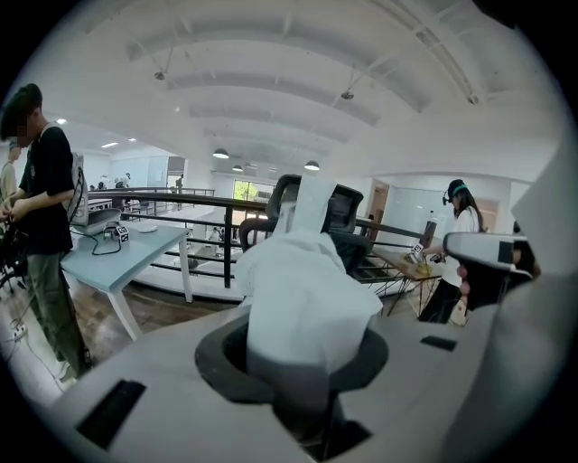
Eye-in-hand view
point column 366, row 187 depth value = 4.06 m
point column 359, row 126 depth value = 3.30 m
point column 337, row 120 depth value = 3.37 m
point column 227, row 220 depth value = 1.19 m
